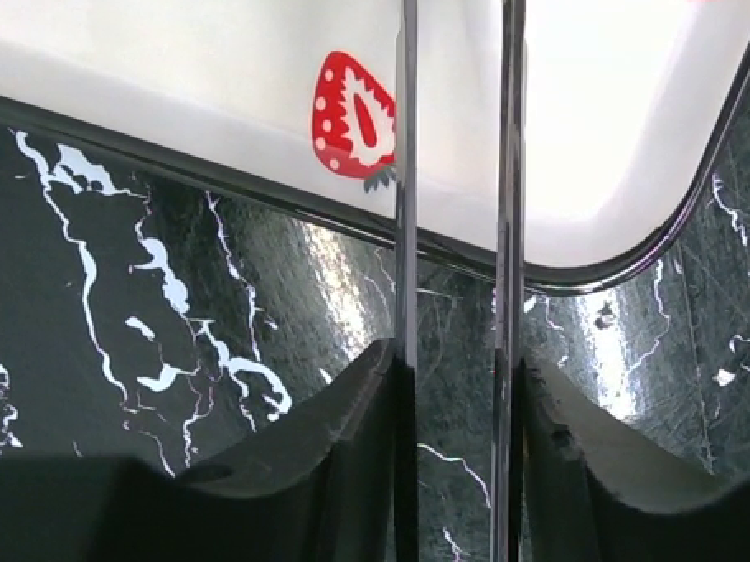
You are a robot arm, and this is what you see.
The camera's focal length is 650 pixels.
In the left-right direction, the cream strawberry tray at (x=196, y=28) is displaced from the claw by 8.2 centimeters to the left.
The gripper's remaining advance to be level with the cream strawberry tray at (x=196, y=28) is 10.3 centimeters.
